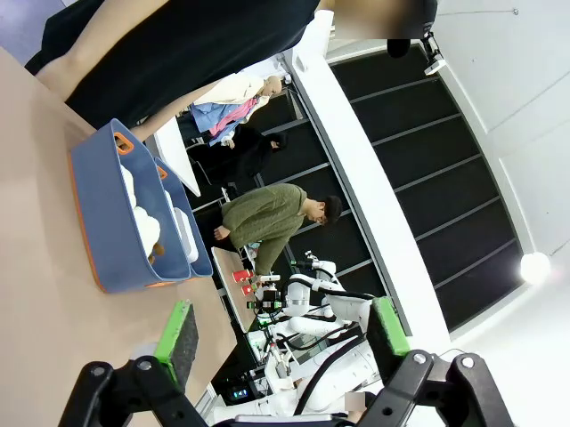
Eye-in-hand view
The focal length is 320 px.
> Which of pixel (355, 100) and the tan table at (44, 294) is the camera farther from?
pixel (355, 100)
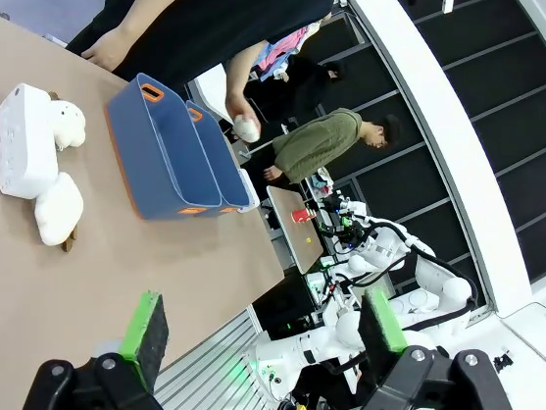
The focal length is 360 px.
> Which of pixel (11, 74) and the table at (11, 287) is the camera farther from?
pixel (11, 74)
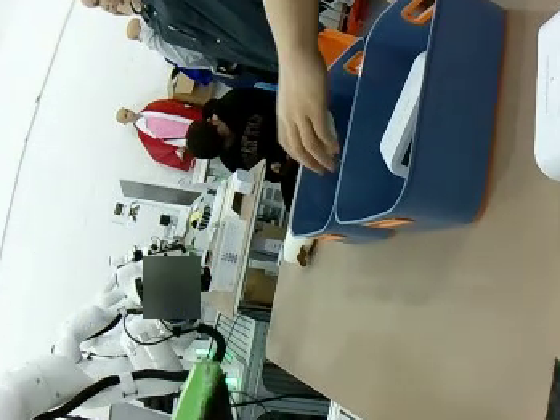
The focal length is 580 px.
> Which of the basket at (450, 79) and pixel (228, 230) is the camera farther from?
pixel (228, 230)
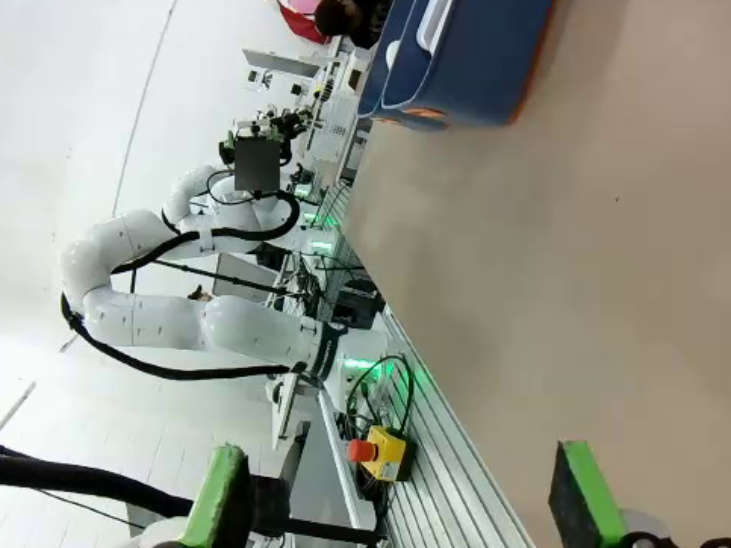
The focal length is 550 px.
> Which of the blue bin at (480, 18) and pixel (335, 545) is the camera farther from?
pixel (335, 545)
